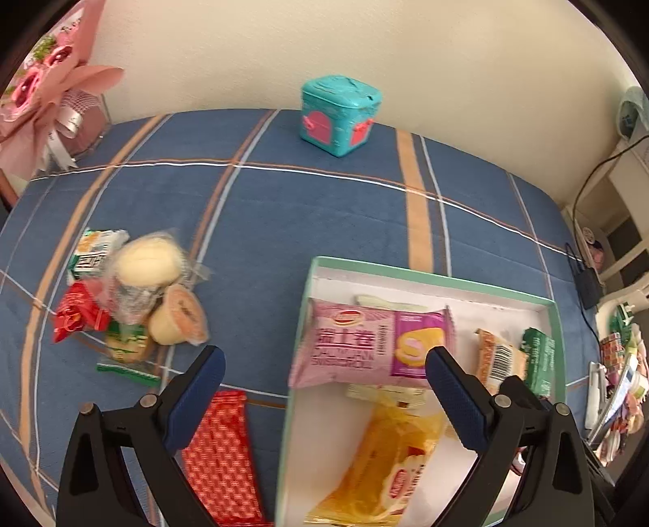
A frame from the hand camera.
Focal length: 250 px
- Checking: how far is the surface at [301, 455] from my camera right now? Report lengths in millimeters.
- 145mm
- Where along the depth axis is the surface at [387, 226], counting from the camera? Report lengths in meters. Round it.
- 0.24m
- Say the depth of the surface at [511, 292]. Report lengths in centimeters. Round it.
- 20cm
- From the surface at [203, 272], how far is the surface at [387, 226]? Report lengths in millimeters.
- 177mm
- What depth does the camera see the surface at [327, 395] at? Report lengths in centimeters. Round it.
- 17cm
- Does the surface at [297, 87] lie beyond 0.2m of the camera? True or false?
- true
